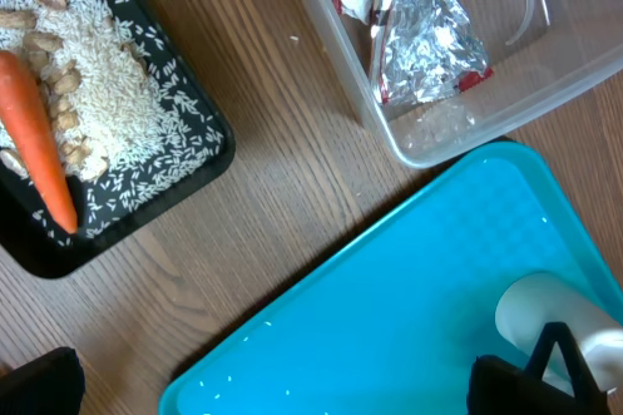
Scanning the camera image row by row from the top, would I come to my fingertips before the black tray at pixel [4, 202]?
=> no
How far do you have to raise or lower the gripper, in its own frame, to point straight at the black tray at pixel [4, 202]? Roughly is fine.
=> down: 5 cm
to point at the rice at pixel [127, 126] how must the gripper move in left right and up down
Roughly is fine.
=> left: 11 cm, up: 1 cm
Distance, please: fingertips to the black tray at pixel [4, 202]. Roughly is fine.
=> 31 cm
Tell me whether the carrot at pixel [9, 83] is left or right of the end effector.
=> left
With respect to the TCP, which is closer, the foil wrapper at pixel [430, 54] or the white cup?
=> the foil wrapper
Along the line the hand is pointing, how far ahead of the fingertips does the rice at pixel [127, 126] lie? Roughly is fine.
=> 24 cm
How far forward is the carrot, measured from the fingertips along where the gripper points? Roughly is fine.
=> 20 cm
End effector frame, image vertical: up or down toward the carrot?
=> up
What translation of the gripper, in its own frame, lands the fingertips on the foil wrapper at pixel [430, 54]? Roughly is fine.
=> right: 11 cm, up: 6 cm, forward: 24 cm
